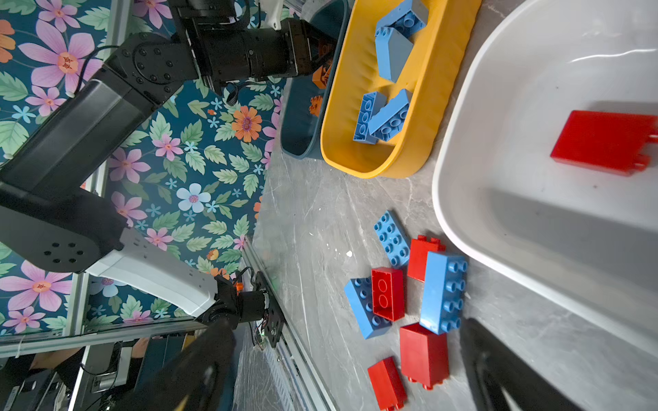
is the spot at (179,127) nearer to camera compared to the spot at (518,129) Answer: No
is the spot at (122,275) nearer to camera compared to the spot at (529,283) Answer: No
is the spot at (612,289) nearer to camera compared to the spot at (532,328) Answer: Yes
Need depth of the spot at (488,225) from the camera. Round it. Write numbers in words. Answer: Nineteen centimetres
